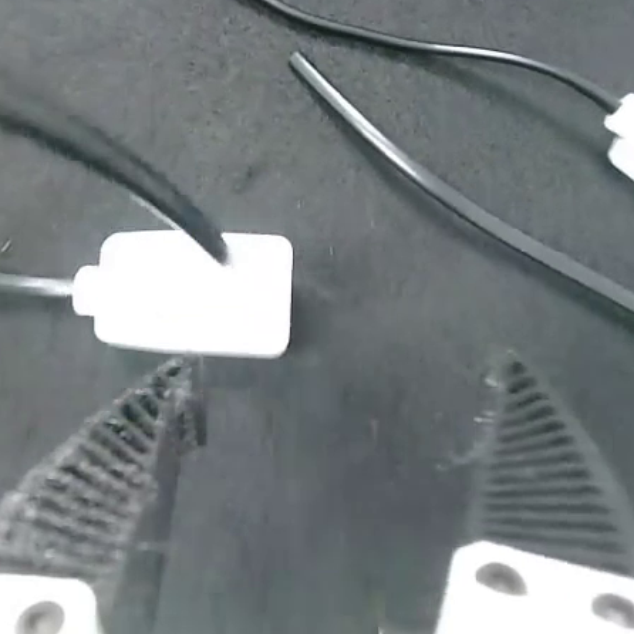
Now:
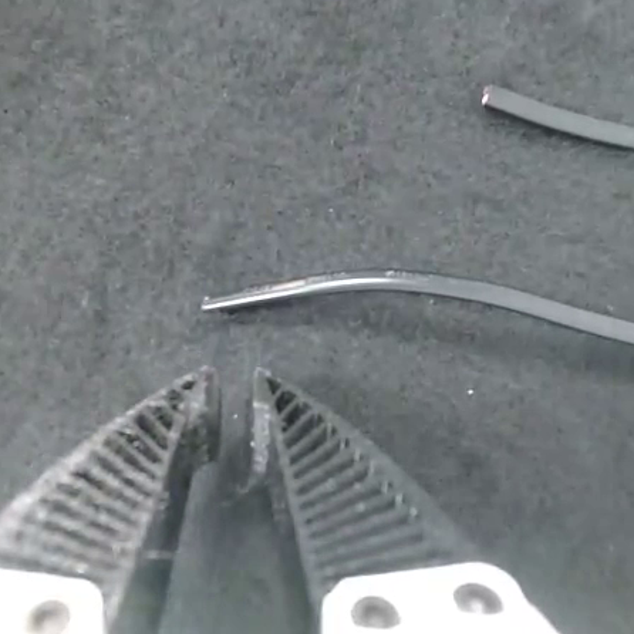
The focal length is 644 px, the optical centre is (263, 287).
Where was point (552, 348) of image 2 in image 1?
out of view
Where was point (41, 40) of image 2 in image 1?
out of view
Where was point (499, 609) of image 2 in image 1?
on the gripper
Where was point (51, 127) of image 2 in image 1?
out of view
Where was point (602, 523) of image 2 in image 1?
out of view
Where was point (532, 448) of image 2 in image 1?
out of view
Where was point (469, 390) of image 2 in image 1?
out of view
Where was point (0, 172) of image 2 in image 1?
out of view
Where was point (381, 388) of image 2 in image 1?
out of view
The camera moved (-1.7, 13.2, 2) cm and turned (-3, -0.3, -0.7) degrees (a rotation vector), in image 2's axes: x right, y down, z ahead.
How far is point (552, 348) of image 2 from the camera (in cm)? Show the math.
In image 1: out of view, so can't triangulate
Depth ≈ 14.7 cm
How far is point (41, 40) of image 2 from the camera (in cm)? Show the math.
In image 1: out of view, so can't triangulate
Depth ≈ 15.1 cm
